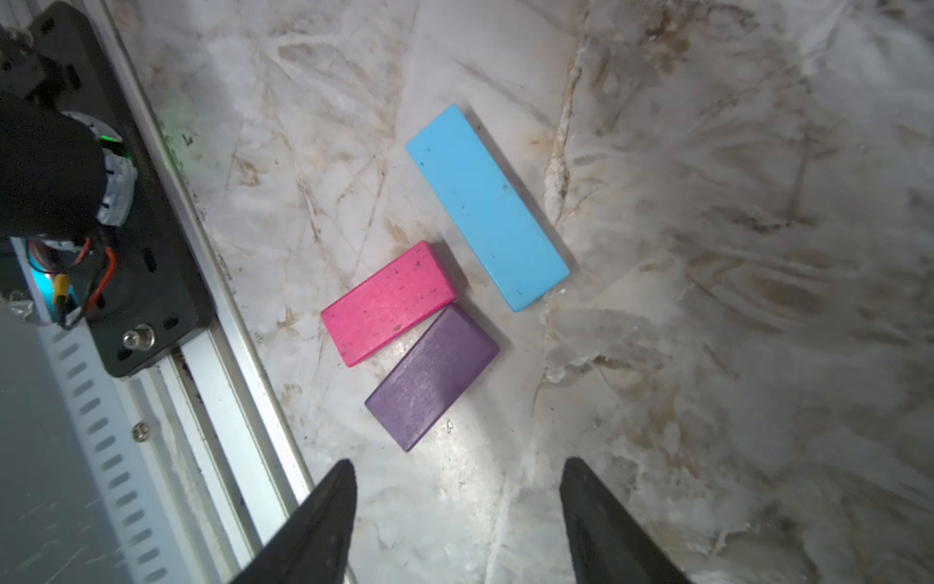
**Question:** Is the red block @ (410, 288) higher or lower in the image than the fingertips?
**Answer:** Higher.

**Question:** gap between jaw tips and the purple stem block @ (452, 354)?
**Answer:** Roughly 2.1 in.

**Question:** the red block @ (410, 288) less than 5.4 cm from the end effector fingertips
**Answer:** Nope.

